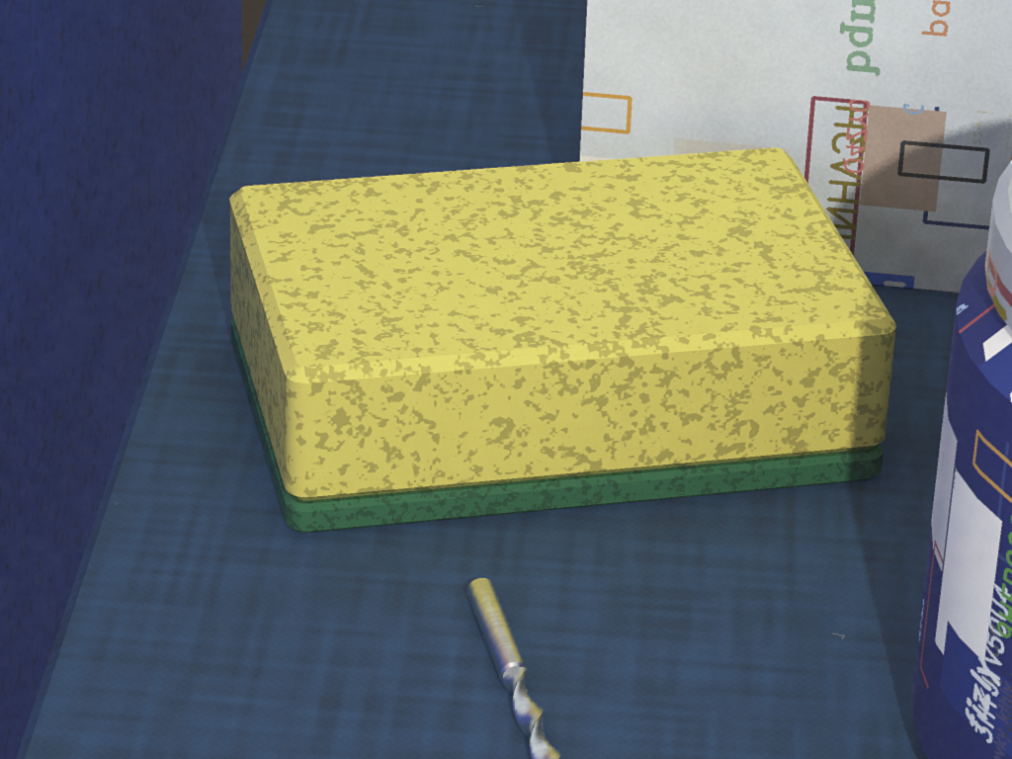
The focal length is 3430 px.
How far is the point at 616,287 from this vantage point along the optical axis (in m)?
0.61

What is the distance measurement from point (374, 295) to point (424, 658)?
2.81 inches

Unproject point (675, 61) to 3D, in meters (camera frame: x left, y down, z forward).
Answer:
(-0.032, -0.061, 0.657)

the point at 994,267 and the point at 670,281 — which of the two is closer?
the point at 994,267

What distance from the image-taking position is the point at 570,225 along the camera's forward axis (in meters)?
0.62

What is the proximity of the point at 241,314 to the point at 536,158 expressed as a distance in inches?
4.33

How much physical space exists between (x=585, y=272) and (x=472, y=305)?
0.94 inches

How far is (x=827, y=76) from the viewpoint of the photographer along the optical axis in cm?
65.4

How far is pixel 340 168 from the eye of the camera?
2.338 feet

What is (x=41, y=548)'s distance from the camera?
1306 millimetres

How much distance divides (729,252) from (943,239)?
0.07 m

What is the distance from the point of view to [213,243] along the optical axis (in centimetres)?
68.3

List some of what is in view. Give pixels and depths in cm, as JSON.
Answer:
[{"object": "sponge", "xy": [553, 338], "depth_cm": 59.0}]

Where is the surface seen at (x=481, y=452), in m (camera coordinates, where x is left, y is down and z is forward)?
(0.004, 0.013, 0.593)

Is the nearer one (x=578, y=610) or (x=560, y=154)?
(x=578, y=610)

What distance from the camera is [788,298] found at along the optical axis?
60.4 centimetres

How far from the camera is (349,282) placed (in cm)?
60.4

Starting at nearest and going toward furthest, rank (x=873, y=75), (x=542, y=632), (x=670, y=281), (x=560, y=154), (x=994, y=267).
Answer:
(x=994, y=267), (x=542, y=632), (x=670, y=281), (x=873, y=75), (x=560, y=154)
